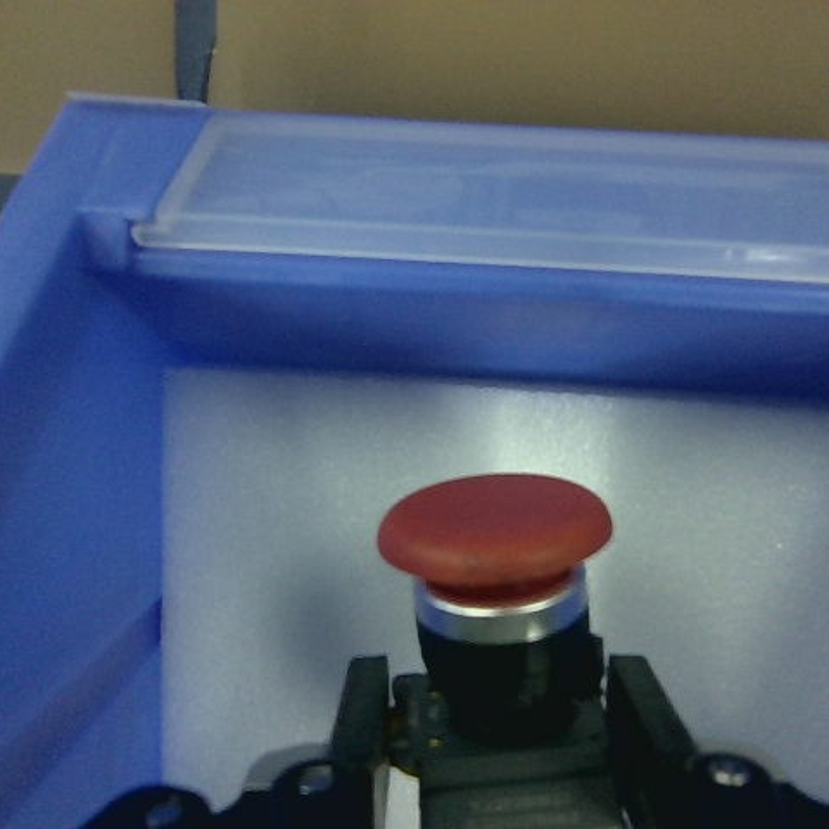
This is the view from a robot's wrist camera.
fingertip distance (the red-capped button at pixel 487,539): 0.046 m
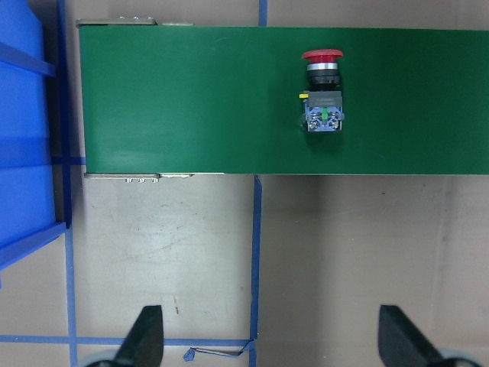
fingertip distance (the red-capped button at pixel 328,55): 0.275 m
